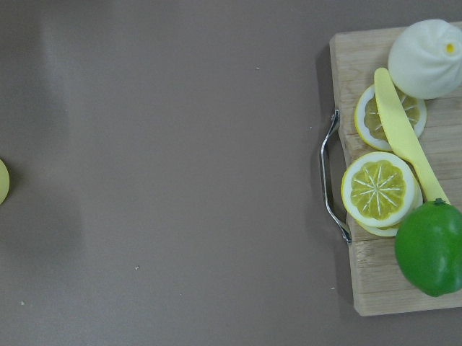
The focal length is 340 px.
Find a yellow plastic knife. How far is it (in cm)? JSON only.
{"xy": [400, 133], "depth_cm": 26.6}
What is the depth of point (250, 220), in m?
0.29
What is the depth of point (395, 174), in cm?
26.0
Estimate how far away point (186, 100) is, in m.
0.29
